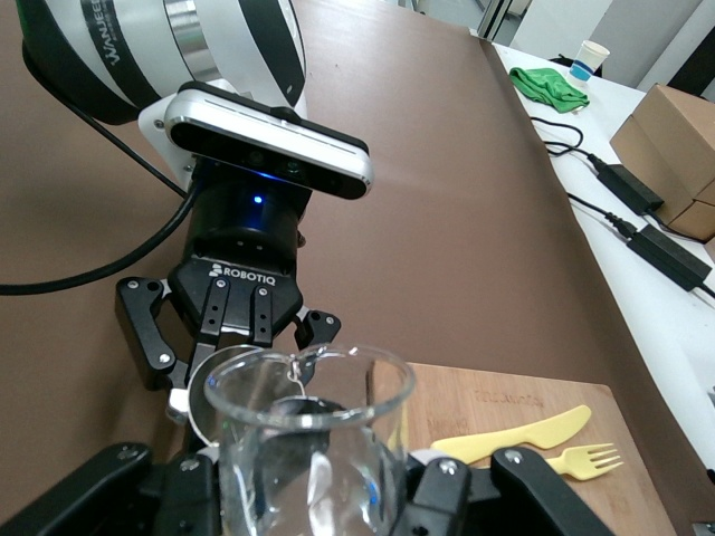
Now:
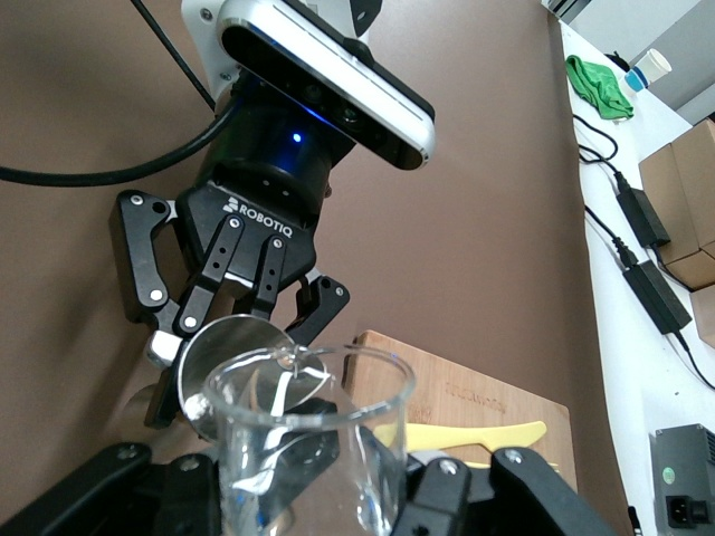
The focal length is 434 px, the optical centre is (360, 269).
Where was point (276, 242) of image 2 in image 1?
[261, 291]
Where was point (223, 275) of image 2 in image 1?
[220, 329]
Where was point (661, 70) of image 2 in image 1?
[600, 56]
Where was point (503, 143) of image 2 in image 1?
[470, 160]
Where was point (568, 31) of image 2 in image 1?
[503, 50]
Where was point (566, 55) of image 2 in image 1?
[508, 69]
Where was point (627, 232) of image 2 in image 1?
[618, 206]
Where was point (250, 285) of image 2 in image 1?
[247, 333]
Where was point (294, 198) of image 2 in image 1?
[268, 250]
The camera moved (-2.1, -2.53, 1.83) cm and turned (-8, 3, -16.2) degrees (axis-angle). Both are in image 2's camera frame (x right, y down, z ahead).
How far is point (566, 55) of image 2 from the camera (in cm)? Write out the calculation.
Match in image 1: (508, 69)
Lens distortion: small
With the camera's turn undone = (508, 69) rotated by (8, -3, 16.2) degrees = (553, 46)
Disparity in x = 553 − 566 = -13 px
Pixels from centre = 553 − 360 = 193 px
Depth = (focal length × move right − pixels from centre × move ahead) / disparity = (434 × (-2.1) − 193 × 1.83) / (-13) = (-911.4 − 353.19) / (-13) = -1264.59 / (-13) = 97.3 cm
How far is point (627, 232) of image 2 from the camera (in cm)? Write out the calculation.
Match in image 1: (618, 206)
Lens distortion: small
With the camera's turn undone = (618, 206) rotated by (8, -3, 16.2) degrees = (608, 218)
Disparity in x = 608 − 627 = -19 px
Pixels from centre = 608 − 360 = 248 px
Depth = (focal length × move right − pixels from centre × move ahead) / disparity = (434 × (-2.1) − 248 × 1.83) / (-19) = (-911.4 − 453.84) / (-19) = -1365.24 / (-19) = 71.9 cm
